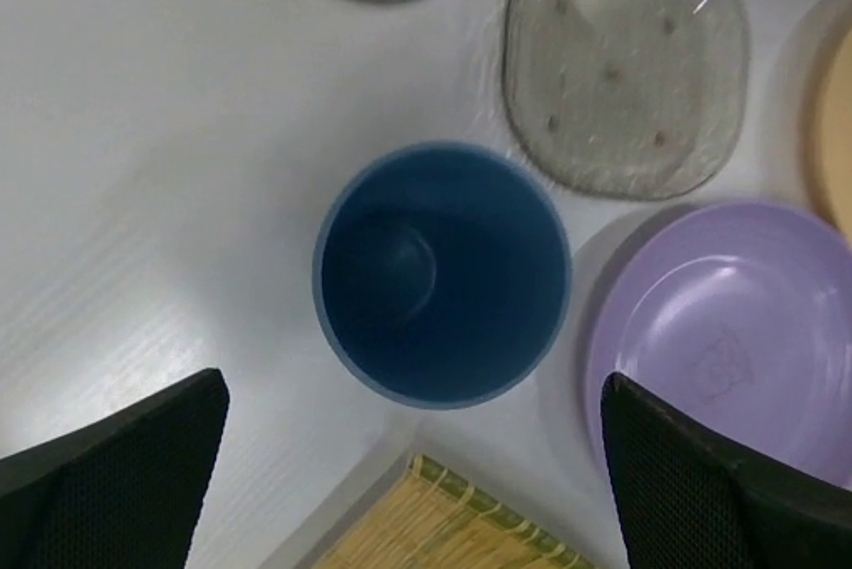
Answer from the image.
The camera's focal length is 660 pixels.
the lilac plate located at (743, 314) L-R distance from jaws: right 18 centimetres
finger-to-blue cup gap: 19 centimetres
